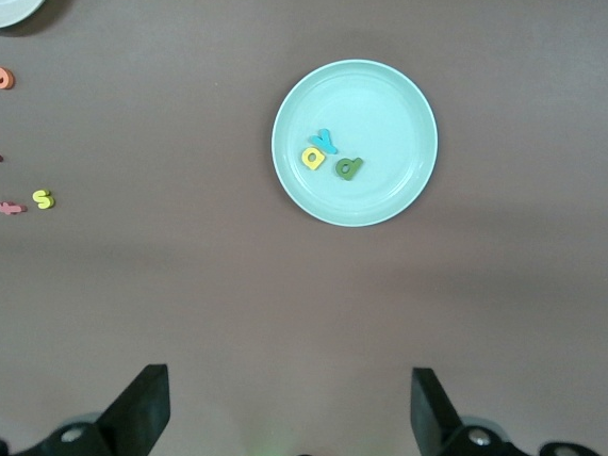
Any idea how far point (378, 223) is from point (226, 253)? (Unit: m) 0.211m
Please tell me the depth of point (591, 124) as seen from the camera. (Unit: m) 0.487m
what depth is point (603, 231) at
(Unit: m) 0.523m
